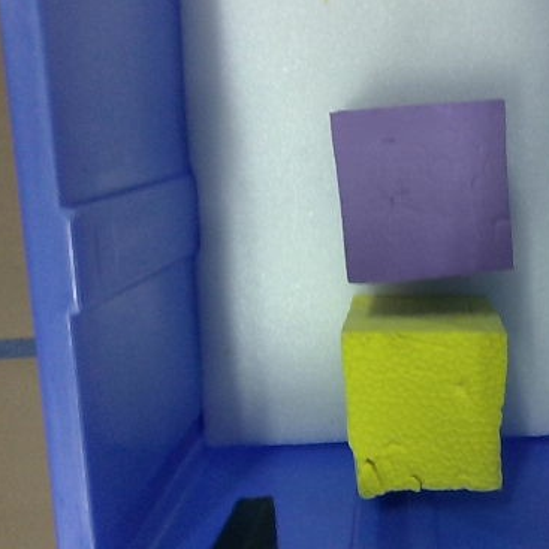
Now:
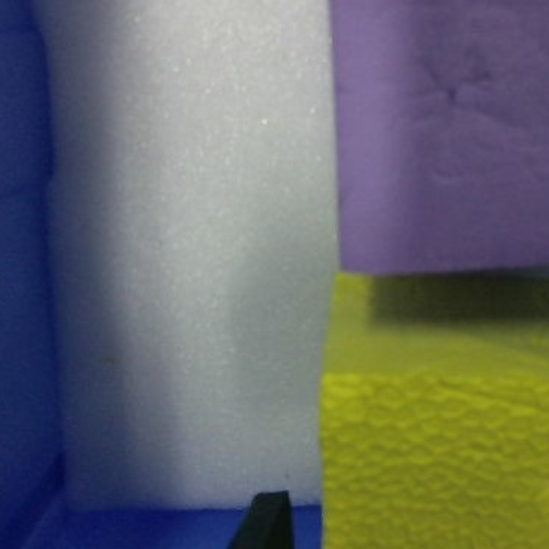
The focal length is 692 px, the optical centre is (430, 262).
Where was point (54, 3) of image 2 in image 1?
[201, 160]
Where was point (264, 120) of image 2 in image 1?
[311, 213]
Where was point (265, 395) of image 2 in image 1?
[317, 371]
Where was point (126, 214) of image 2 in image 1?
[238, 268]
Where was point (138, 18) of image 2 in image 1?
[244, 164]
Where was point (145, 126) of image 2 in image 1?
[248, 220]
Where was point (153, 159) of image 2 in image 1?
[252, 237]
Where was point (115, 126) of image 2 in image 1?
[232, 221]
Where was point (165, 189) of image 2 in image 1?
[259, 253]
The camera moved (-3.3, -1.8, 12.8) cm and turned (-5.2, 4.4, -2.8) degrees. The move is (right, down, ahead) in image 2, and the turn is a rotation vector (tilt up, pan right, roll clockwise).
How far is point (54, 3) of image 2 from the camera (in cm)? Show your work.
Match in image 1: (201, 160)
Lens distortion: small
Corrected for the turn = (201, 160) rotated by (5.2, -4.4, 2.8) degrees = (143, 78)
Parallax in x = 143 - 54 = 89 px
Pixels from centre = 143 - 430 = -287 px
Depth = (focal length * move right - pixels from centre * move ahead) / parallax = (692 * (-3.3) - (-287) * 12.8) / 89 = (-2283.6 - (-3673.6)) / 89 = 1390 / 89 = 15.6 cm
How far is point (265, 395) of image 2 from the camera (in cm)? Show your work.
Match in image 1: (317, 371)
Lens distortion: small
Corrected for the turn = (317, 371) rotated by (5.2, -4.4, 2.8) degrees = (259, 302)
Parallax in y = 302 - 395 = -93 px
Pixels from centre = 302 - 262 = 40 px
Depth = (focal length * move down - pixels from centre * move ahead) / parallax = (692 * (-1.8) - 40 * 12.8) / (-93) = (-1245.6 - 512) / (-93) = -1757.6 / (-93) = 18.9 cm
